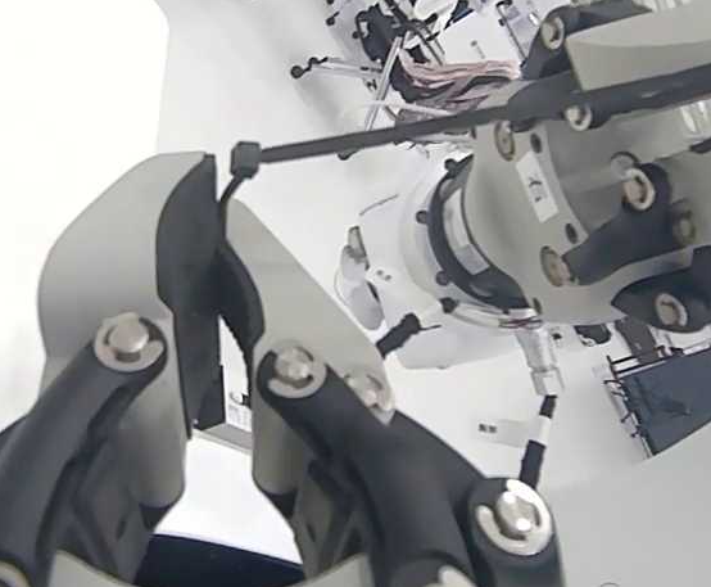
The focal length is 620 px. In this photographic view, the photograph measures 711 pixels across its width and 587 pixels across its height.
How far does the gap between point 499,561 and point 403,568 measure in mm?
13

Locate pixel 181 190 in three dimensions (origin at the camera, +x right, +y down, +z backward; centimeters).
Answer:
(-3.0, -1.8, -10.5)

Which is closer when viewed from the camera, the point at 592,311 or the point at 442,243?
the point at 592,311

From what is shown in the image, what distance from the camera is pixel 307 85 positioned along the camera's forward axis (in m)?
3.068

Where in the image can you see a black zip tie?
(356,141)

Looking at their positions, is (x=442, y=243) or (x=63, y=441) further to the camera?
(x=442, y=243)

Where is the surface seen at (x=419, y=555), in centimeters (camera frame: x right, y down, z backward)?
(0.6, 2.7, -7.1)

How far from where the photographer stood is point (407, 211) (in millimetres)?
261

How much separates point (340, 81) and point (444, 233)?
11.602ft

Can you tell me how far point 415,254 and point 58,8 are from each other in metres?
0.400

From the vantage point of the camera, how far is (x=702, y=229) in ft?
0.453

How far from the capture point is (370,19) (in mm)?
3671

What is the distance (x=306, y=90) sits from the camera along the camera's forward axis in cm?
303.7

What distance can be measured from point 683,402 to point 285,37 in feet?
12.633

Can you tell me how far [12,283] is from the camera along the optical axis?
0.319m

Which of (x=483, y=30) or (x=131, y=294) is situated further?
(x=483, y=30)

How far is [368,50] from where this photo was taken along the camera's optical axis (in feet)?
12.255

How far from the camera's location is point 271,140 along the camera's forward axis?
2.481 meters
